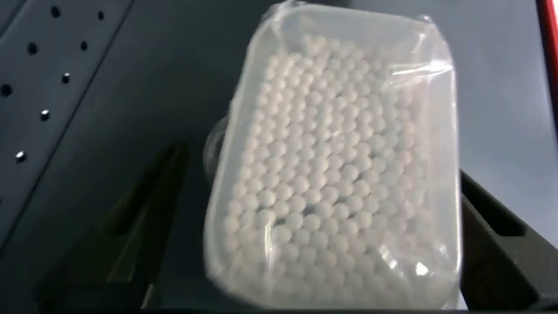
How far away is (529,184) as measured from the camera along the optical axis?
154 mm

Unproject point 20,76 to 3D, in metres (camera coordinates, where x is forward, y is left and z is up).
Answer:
(0.149, 0.136, 0.045)

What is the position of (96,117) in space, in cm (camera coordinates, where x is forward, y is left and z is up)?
(18.7, 12.0, 2.9)

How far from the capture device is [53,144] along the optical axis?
0.171 meters

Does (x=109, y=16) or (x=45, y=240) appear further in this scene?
(x=109, y=16)

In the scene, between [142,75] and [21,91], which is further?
[142,75]

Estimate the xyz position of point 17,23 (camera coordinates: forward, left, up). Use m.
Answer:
(0.146, 0.134, 0.071)

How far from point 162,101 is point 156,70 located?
0.028m

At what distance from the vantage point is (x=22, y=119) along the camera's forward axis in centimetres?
15.3

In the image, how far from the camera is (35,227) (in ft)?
0.520

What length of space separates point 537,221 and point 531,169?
0.029 meters

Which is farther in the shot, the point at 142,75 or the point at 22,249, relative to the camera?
the point at 142,75

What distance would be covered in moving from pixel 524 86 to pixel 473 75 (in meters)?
0.029

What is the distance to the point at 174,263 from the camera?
0.499ft

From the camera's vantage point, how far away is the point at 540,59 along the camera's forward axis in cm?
18.1

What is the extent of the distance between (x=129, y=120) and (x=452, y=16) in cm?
23.0

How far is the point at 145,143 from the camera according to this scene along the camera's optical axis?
17.6cm

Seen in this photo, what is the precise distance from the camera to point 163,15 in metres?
0.218

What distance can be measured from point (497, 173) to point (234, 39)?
0.605 feet

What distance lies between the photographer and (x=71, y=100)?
179 millimetres

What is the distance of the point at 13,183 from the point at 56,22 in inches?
3.69
